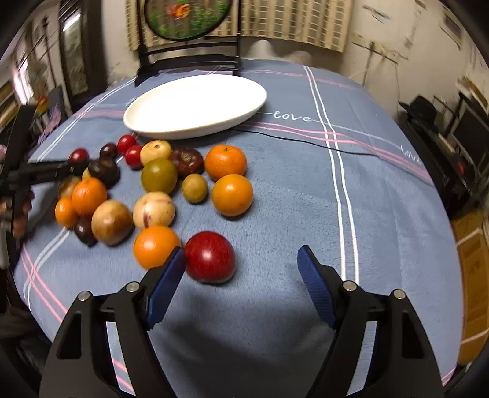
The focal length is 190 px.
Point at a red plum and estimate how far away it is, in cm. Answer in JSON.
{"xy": [210, 256], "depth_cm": 11.4}
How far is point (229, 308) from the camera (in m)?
0.123
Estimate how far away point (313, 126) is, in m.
0.271
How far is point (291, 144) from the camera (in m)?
0.242
